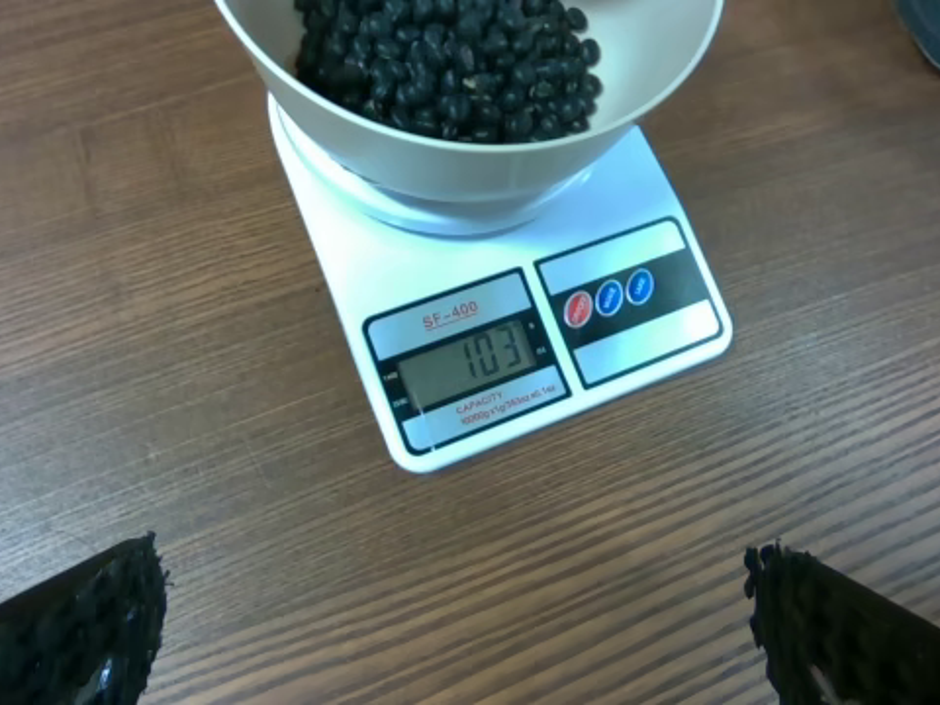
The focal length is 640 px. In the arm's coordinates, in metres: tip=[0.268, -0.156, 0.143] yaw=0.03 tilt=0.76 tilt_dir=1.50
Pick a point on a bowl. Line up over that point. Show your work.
Bowl: at (472, 165)
Where the gripper would land: (431, 563)
Gap right in the image ≈ 0.006 m
Gap up in the image ≈ 0.110 m
Image right, in the arm's axes = (cos(yaw), sin(yaw)) = (cos(0.03), sin(0.03)) = (1.000, 0.030)
Image up, in the arm's axes = (-sin(yaw), cos(yaw)) = (-0.030, 1.000)
Move = gap right * image right + gap up * image up = 0.006 * (1.000, 0.030) + 0.110 * (-0.030, 1.000) = (0.003, 0.110) m
Target = tip + move = (0.268, -0.156) + (0.003, 0.110) = (0.271, -0.046) m
Distance to move = sqrt(0.003^2 + 0.110^2) = 0.110 m
Lined up before moving (within 0.02 m)? 0.110 >= 0.02, so no
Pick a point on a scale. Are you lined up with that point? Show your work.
Scale: at (629, 341)
Where the gripper would land: (431, 563)
Gap right in the image ≈ 0.078 m
Gap up in the image ≈ 0.086 m
Image right, in the arm's axes = (cos(yaw), sin(yaw)) = (cos(0.03), sin(0.03)) = (1.000, 0.030)
Image up, in the arm's axes = (-sin(yaw), cos(yaw)) = (-0.030, 1.000)
Move = gap right * image right + gap up * image up = 0.078 * (1.000, 0.030) + 0.086 * (-0.030, 1.000) = (0.075, 0.088) m
Target = tip + move = (0.268, -0.156) + (0.075, 0.088) = (0.343, -0.068) m
Distance to move = sqrt(0.075^2 + 0.088^2) = 0.116 m
Lined up (within 0.02 m)? 0.116 >= 0.02, so no
